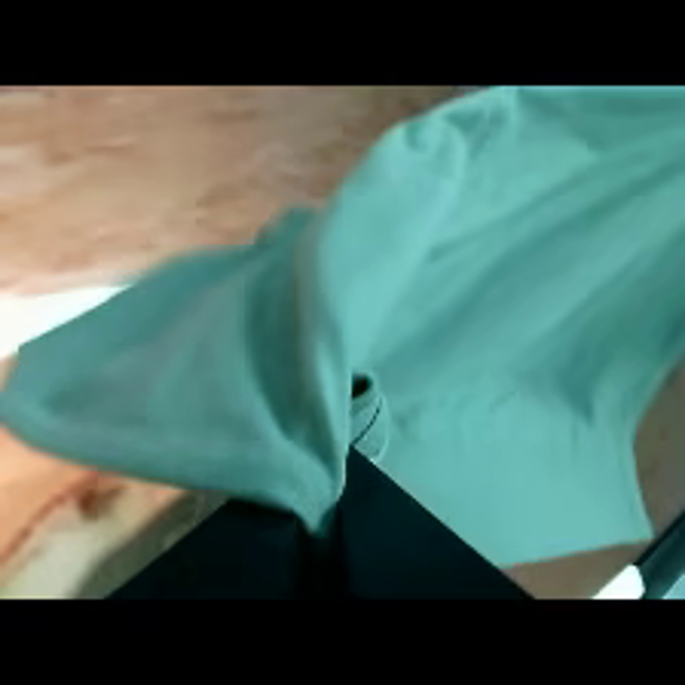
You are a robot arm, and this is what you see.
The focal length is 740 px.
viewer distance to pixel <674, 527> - 74.2 centimeters
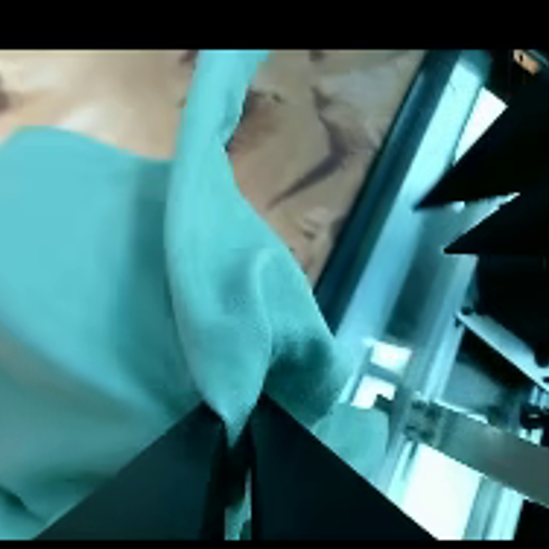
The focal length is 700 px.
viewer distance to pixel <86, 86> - 51.6 centimeters
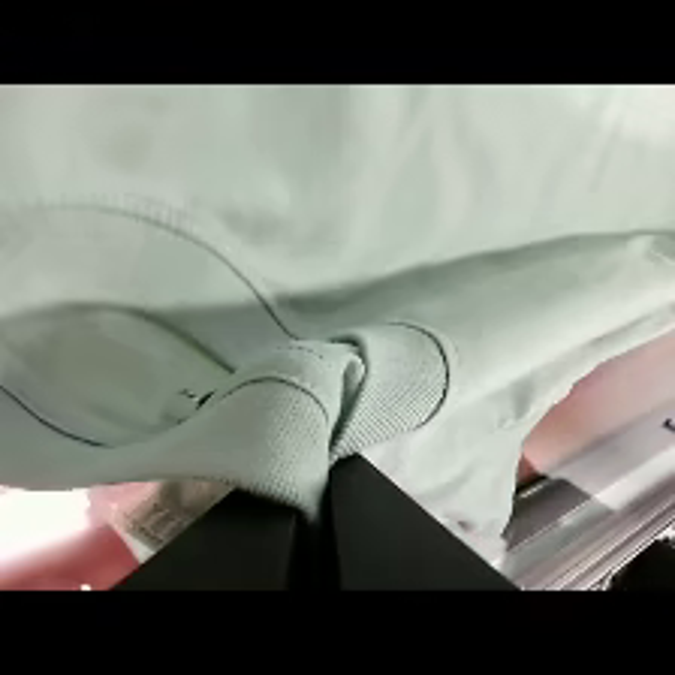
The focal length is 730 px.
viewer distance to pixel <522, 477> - 51.0 centimeters
